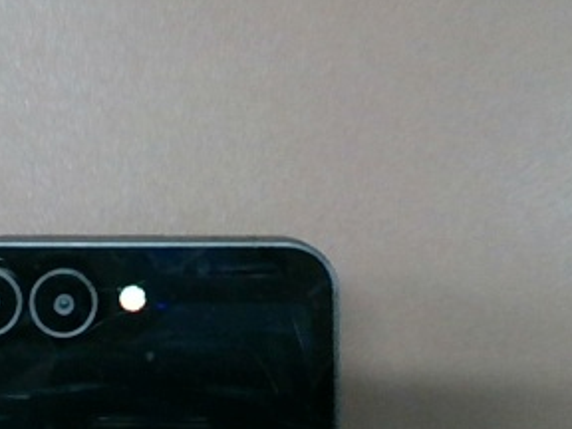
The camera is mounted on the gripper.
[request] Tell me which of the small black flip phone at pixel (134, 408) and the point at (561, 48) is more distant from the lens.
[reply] point at (561, 48)
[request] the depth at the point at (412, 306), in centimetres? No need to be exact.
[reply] 18
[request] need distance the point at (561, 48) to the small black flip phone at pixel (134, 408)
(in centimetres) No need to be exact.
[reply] 13
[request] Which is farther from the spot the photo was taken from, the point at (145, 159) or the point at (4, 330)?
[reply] point at (145, 159)
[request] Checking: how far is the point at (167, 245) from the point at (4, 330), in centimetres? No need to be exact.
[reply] 3
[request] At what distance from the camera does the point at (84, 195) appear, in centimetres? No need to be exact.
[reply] 17
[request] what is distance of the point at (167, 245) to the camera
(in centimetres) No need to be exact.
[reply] 14
